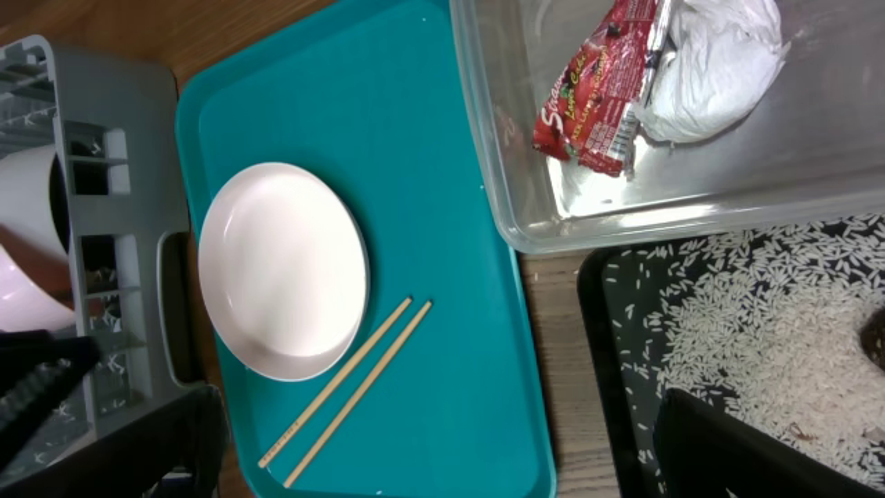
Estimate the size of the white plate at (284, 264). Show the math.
Actual span ≈ 18.9 cm
Edges: (283, 163), (283, 379)
Apparent span = 379 - 163 = 216 px
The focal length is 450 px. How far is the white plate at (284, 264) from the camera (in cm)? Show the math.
Depth = focal length × actual span / apparent span = 450 × 18.9 / 216 = 39.4 cm
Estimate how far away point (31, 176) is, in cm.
35.2
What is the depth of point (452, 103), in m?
0.330
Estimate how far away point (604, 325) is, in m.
0.294
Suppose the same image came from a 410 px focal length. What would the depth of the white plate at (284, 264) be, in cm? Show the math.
Depth = focal length × actual span / apparent span = 410 × 18.9 / 216 = 35.9 cm
